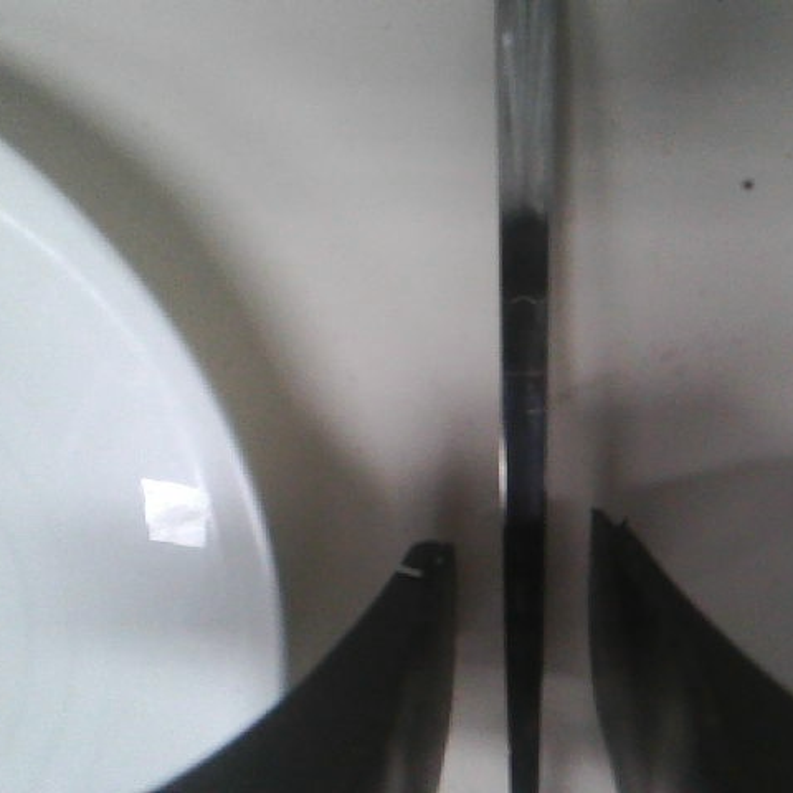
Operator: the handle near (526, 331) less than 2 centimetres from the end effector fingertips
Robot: no
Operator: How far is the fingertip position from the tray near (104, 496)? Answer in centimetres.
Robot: 6.6 centimetres
